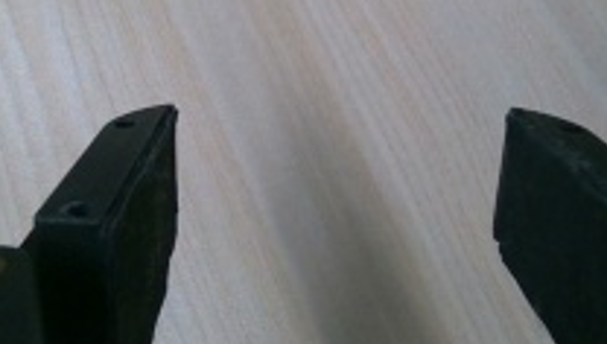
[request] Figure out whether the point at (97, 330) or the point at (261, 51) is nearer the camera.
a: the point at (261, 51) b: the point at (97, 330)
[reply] b
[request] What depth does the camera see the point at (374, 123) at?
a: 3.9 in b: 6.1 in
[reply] b
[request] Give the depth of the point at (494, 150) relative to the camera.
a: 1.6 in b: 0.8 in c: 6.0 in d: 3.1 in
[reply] c
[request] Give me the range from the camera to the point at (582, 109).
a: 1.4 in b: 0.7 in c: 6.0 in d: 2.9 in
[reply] c
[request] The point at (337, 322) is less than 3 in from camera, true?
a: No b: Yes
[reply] a
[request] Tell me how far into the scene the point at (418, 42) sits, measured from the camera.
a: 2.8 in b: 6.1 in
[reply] b
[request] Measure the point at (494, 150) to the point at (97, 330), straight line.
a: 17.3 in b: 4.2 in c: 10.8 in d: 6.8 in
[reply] b
